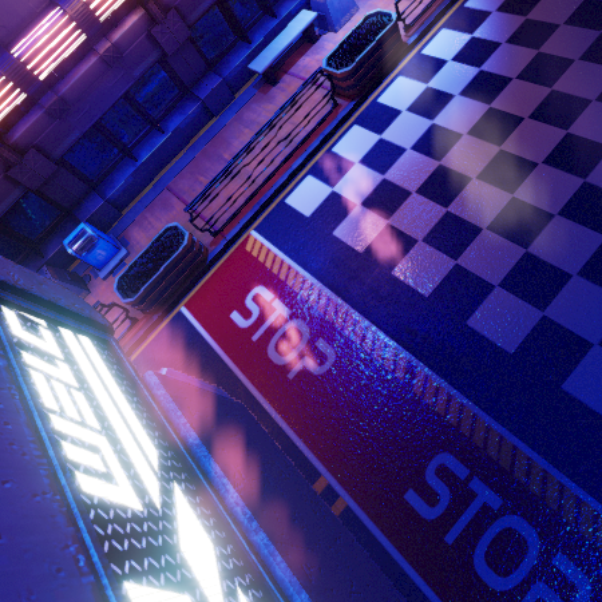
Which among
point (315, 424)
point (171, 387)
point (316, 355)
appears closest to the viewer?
point (171, 387)

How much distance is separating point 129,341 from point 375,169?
738 cm

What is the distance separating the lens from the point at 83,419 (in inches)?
50.8

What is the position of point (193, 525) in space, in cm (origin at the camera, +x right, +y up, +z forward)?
(-30, -63, 126)

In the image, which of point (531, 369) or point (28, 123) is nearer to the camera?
point (531, 369)

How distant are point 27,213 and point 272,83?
26.0ft

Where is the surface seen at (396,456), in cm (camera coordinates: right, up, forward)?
(167, -266, 748)

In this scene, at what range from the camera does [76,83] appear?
10.5 m

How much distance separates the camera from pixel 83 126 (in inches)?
437

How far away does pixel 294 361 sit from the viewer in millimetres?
8984

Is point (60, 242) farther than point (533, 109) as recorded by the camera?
Yes

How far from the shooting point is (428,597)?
259 inches

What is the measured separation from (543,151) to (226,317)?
25.5ft

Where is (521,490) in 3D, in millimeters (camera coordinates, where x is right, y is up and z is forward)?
(3370, -2866, 6565)

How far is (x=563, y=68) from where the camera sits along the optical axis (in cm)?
904

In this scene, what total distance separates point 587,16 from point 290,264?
8.98m

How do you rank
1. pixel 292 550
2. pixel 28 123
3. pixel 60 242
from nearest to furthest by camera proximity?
pixel 292 550 → pixel 28 123 → pixel 60 242

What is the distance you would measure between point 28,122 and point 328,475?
34.5ft

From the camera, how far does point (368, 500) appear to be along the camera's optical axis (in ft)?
24.3

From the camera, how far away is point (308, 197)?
10.6 metres

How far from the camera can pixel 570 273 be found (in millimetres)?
7408

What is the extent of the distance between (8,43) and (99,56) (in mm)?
1868

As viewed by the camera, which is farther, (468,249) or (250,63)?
(250,63)
